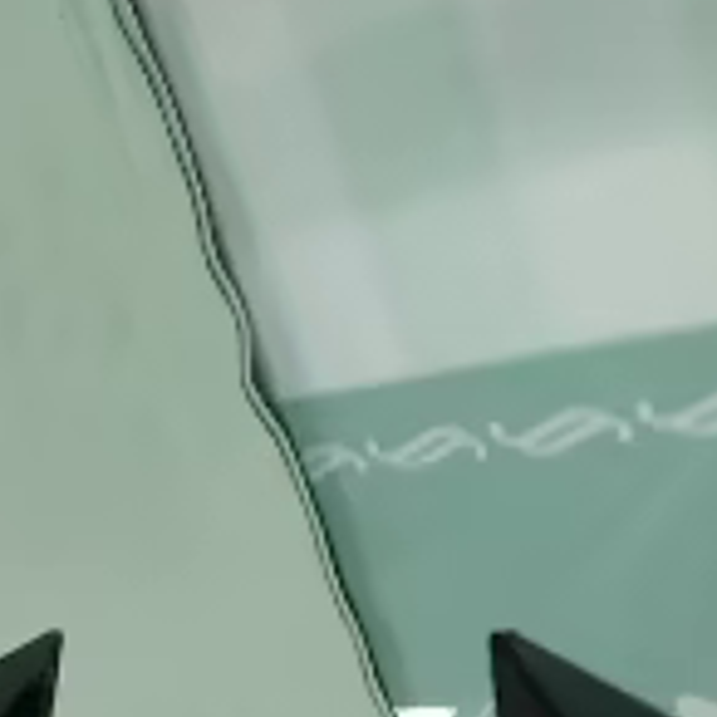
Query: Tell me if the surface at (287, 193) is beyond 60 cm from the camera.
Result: No
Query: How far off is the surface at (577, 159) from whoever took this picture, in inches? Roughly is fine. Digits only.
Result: 9
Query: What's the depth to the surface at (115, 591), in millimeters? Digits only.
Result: 376
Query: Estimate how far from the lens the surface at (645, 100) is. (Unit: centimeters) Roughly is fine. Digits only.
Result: 23
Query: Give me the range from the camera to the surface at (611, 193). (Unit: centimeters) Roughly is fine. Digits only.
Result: 24
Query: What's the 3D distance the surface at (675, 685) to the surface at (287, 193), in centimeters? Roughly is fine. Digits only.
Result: 15
